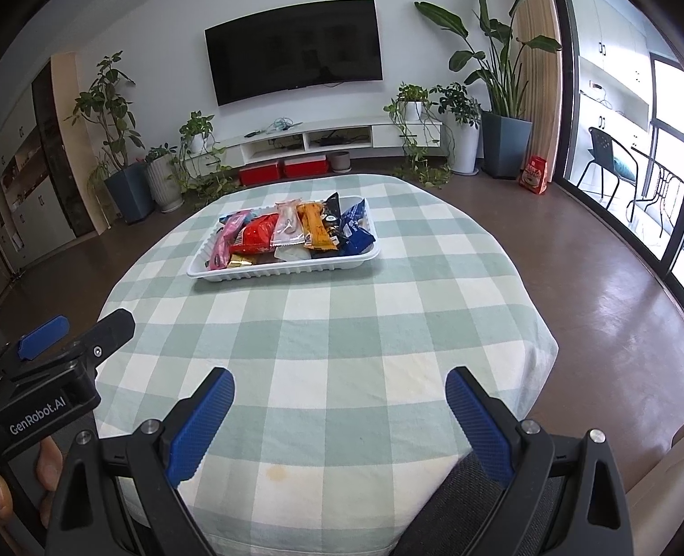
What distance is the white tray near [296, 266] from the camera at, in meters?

0.352 m

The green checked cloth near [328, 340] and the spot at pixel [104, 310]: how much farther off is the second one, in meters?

0.073 m

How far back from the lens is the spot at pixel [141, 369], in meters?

0.254 m

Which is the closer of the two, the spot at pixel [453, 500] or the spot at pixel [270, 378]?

the spot at pixel [453, 500]

